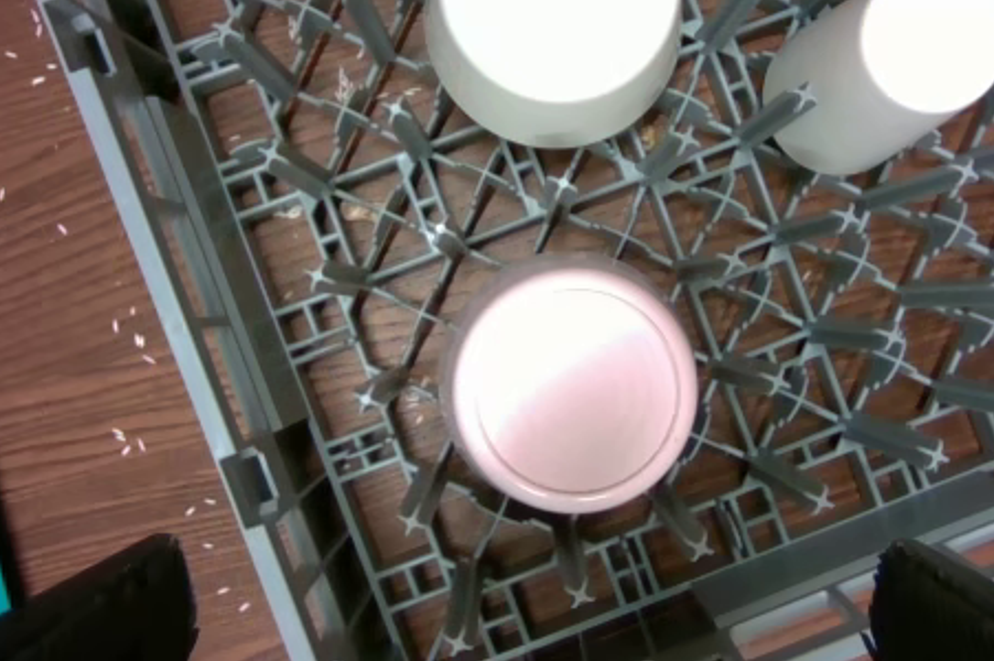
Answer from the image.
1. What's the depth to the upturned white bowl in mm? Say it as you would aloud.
two hundred eighty-one millimetres
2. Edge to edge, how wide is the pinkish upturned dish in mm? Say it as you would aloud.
one hundred two millimetres
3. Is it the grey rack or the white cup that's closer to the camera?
the white cup
